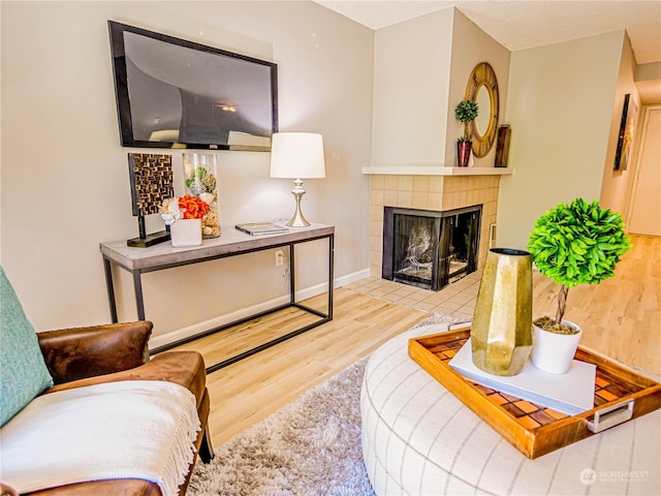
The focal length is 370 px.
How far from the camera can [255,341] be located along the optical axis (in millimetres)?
2367

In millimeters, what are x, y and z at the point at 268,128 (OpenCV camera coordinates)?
(-429, -820, 2559)

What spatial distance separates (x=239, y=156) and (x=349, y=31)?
5.12 feet

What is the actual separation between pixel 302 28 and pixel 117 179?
1.71m

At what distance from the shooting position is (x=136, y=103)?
1.94 metres

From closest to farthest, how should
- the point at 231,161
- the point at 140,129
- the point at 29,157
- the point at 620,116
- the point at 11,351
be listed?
the point at 11,351 → the point at 29,157 → the point at 140,129 → the point at 231,161 → the point at 620,116

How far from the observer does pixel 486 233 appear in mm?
4180

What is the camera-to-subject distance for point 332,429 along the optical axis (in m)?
1.52

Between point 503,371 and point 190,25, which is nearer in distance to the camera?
point 503,371

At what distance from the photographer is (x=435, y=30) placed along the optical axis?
3010 millimetres

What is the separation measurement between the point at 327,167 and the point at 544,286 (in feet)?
7.43

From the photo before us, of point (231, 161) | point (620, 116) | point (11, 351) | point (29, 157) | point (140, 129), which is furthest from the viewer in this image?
point (620, 116)

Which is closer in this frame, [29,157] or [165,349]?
[29,157]

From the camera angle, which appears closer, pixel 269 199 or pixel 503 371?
pixel 503 371

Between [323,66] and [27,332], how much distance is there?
8.58 feet

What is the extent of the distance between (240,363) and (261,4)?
2261 mm

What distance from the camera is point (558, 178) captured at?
12.7 feet

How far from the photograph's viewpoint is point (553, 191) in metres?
3.91

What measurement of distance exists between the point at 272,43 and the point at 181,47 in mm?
692

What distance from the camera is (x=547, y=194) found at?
3957 millimetres

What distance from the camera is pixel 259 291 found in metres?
2.77

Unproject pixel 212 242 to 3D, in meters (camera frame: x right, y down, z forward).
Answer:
(-0.63, -0.03, 1.97)

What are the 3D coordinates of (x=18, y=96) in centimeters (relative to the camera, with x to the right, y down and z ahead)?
(-135, -66, 161)
